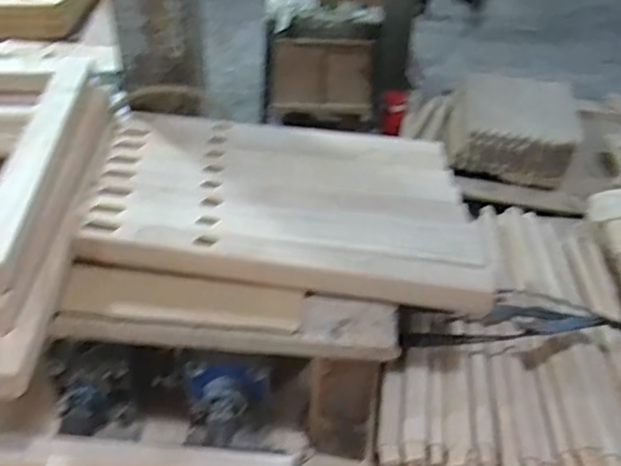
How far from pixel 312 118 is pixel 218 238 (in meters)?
1.930

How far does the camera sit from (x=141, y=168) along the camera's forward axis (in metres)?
0.711

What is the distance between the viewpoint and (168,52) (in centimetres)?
77.4

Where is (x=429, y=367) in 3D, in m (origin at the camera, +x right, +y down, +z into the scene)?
(0.138, 0.156, 0.722)

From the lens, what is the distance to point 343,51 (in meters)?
2.254

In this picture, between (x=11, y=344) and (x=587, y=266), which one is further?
(x=587, y=266)

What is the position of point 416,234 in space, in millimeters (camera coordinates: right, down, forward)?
(112, 2, 658)

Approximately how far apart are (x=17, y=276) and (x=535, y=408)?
0.540 meters

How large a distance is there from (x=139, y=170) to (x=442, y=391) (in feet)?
1.392

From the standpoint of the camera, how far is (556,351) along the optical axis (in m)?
0.734

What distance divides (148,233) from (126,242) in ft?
0.078

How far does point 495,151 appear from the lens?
2.197 metres

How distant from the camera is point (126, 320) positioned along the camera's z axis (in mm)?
597

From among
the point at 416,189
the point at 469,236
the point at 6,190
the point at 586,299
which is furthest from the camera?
the point at 586,299

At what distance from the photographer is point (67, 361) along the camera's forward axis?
67.8 centimetres

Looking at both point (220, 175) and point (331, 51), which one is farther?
point (331, 51)

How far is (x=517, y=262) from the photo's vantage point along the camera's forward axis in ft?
2.754

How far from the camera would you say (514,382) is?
0.699 m

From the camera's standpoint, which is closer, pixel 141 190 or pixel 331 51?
pixel 141 190

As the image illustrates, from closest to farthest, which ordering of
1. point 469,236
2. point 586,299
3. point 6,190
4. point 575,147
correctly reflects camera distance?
point 6,190
point 469,236
point 586,299
point 575,147

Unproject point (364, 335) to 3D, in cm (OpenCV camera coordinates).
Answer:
(5.1, 9.8, 59.2)

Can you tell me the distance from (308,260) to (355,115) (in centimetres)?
196.0

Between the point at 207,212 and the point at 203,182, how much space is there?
0.057 metres
